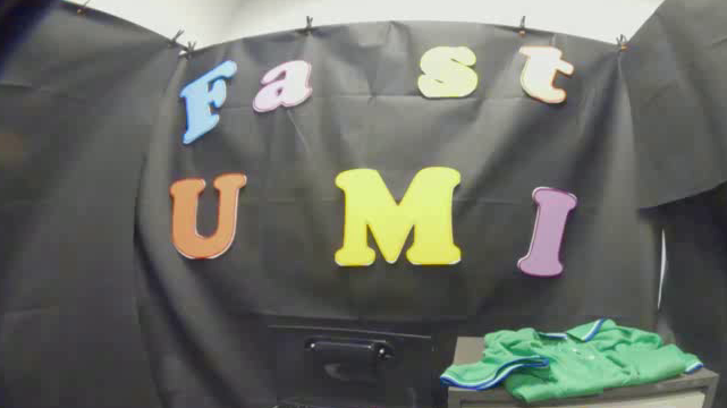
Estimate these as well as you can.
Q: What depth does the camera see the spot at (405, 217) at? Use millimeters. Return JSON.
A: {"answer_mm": 1030}
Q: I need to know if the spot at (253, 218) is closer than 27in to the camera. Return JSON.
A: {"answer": false}
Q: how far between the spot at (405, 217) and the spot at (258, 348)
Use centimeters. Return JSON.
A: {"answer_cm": 66.5}
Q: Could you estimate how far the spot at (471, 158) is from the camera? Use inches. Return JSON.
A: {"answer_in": 40.7}
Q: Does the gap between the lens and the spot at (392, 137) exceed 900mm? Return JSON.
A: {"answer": true}
